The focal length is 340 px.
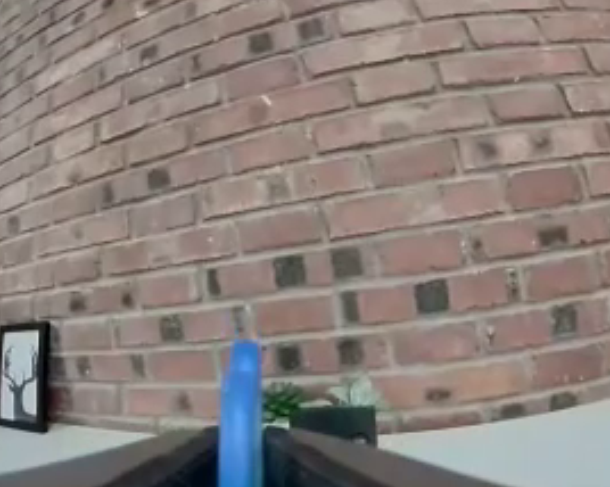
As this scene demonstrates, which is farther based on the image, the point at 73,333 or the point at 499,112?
the point at 73,333

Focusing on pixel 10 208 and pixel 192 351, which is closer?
pixel 192 351

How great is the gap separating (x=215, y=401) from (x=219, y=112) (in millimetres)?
439

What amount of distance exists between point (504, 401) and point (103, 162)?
2.354 ft

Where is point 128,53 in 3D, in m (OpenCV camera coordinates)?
(-0.311, -0.358, 0.536)

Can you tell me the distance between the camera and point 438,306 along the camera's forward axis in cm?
43.7

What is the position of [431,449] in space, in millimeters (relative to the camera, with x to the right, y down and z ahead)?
(158, 241, 368)

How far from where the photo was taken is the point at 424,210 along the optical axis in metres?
0.449

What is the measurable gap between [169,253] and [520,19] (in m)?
0.648

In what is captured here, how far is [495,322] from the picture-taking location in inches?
16.76

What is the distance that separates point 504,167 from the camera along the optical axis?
0.438 metres

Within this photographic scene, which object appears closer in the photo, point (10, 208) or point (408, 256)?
point (408, 256)

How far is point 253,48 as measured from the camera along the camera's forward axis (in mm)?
499

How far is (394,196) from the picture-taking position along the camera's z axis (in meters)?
0.455

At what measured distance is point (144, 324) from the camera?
0.491 m

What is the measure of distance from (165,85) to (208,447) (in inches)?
22.69

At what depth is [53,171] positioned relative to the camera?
0.542 m

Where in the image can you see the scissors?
[235, 428]
